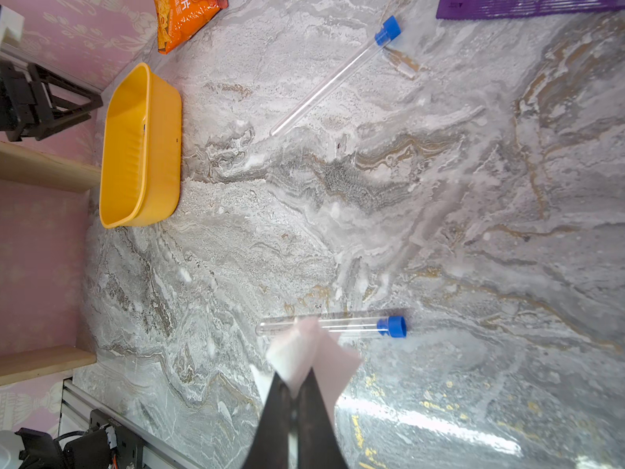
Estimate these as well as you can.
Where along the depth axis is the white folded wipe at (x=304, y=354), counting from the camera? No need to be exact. About 84 mm.
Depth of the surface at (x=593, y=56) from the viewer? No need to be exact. About 182 mm.
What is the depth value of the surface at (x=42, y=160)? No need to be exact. About 492 mm.
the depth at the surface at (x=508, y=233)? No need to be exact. About 196 mm.
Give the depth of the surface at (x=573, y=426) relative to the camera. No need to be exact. About 172 mm.
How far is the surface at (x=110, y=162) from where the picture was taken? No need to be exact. About 451 mm.
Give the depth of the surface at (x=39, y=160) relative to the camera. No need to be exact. About 487 mm.
